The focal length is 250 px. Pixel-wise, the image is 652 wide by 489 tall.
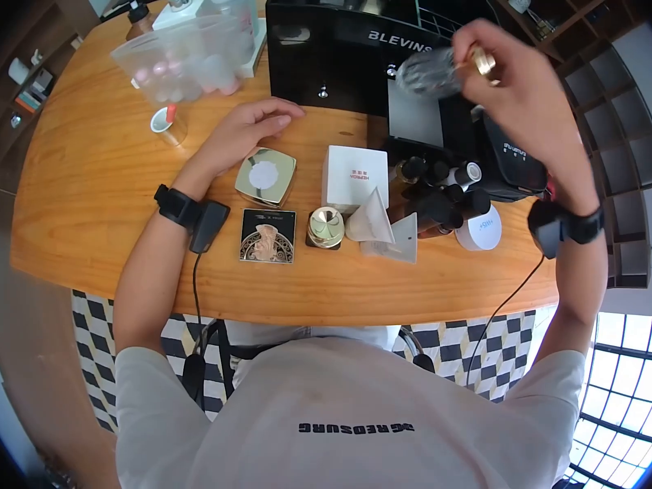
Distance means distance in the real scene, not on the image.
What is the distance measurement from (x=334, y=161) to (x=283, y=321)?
0.22 metres

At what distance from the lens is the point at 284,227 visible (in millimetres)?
314

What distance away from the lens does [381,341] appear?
500mm

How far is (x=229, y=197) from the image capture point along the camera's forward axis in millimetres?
325

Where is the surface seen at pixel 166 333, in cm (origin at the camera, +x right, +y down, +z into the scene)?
(-77.9, 43.2, 98.3)

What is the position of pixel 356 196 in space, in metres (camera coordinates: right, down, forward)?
(0.034, -0.054, 0.275)

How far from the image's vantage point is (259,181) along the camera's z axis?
285 millimetres

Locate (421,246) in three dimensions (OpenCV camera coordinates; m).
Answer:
(0.142, 0.002, 0.355)

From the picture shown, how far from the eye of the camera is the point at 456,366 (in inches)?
45.13

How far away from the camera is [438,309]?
1.158 feet

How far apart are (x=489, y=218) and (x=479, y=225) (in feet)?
0.10

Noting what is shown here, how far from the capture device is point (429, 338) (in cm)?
114.1

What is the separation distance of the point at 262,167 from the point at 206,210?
0.282ft

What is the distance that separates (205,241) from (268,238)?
81mm

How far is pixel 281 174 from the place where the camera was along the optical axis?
29.2cm

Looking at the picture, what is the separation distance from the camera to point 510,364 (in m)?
1.22
